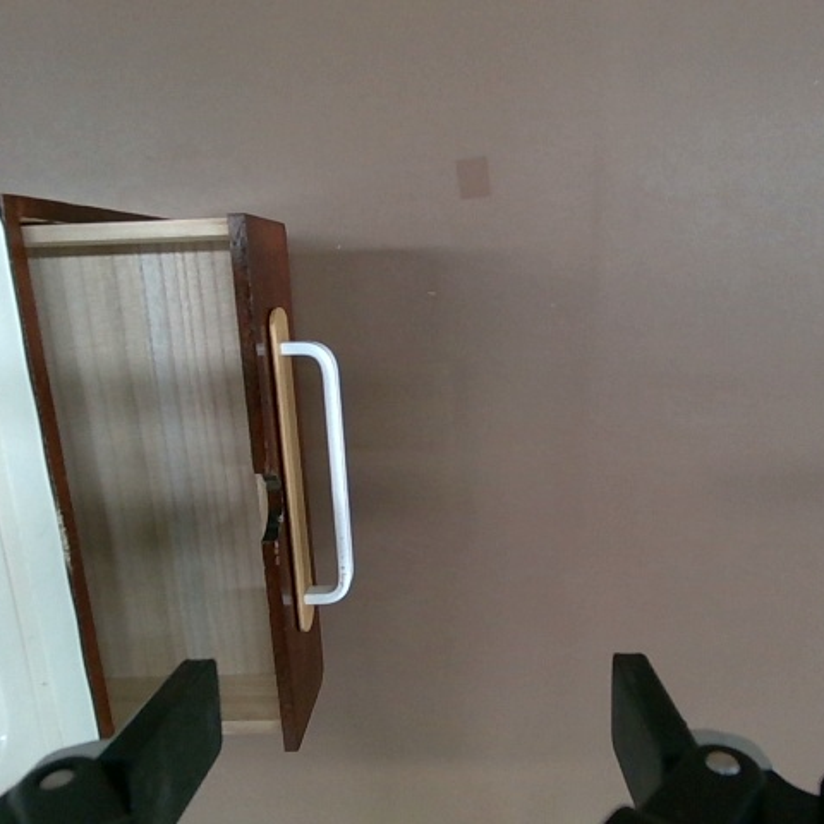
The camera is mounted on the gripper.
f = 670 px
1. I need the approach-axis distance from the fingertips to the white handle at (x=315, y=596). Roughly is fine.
27 cm
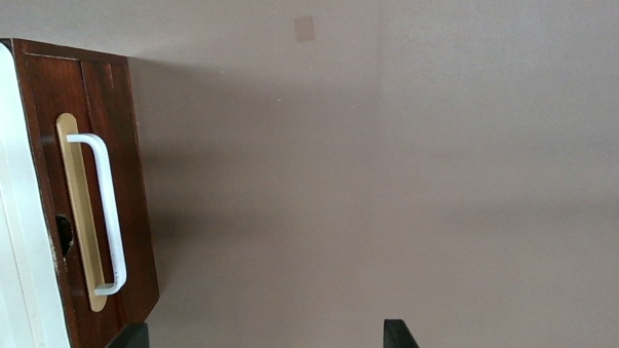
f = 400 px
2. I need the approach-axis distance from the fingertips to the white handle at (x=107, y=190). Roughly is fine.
24 cm
